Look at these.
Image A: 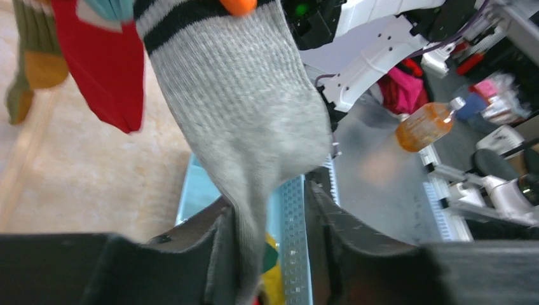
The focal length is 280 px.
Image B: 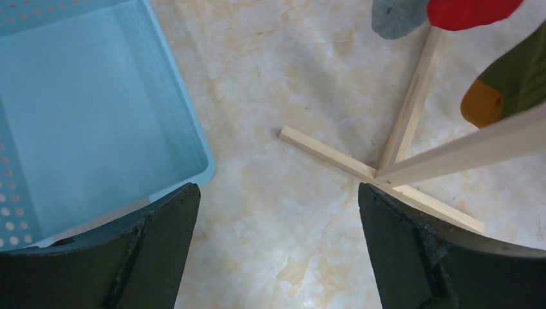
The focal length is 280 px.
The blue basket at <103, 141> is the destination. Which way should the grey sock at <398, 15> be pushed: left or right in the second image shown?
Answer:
Left.
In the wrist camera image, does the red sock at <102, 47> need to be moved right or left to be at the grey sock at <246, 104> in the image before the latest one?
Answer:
Right.
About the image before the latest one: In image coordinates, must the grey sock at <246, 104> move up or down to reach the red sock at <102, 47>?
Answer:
Up.
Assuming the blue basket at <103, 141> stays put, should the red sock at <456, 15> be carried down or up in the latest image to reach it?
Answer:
Down.
